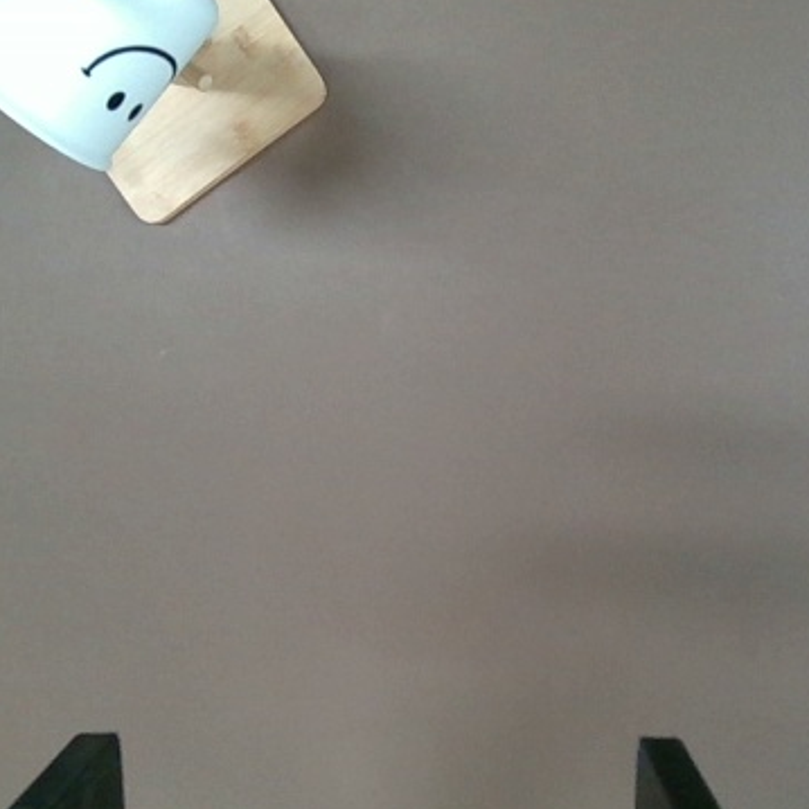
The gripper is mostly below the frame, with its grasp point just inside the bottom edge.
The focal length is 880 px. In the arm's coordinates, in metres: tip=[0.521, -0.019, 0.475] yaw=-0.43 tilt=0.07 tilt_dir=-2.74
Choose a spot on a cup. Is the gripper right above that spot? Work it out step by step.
Cup: at (68, 28)
Going straight down, the gripper lands at: (453, 445)
Offset right in the image ≈ -0.129 m
Offset up in the image ≈ 0.198 m
Image right, in the arm's axes = (cos(yaw), sin(yaw)) = (cos(-0.43), sin(-0.43)) = (0.909, -0.417)
Image up, in the arm's axes = (-sin(yaw), cos(yaw)) = (0.417, 0.909)
Move = offset right × image right + offset up × image up = -0.129 × (0.909, -0.417) + 0.198 × (0.417, 0.909) = (-0.035, 0.234) m
New position = tip + move = (0.521, -0.019) + (-0.035, 0.234) = (0.486, 0.215) m
Length of the move = √((-0.035)² + 0.234²) = 0.237 m
Lined up (within 0.02 m)? 0.237 ≥ 0.02, so no
